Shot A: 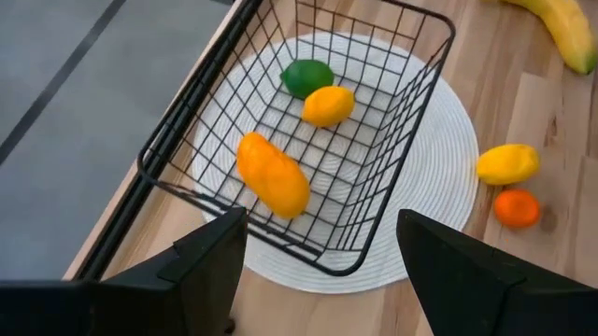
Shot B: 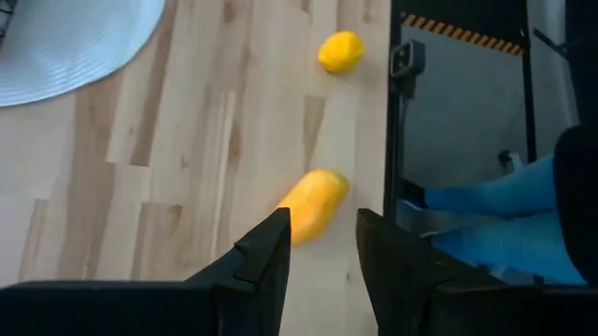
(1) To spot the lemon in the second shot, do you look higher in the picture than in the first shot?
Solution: yes
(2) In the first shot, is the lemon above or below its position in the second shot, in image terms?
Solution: below
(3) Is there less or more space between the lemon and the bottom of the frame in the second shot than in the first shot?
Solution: more
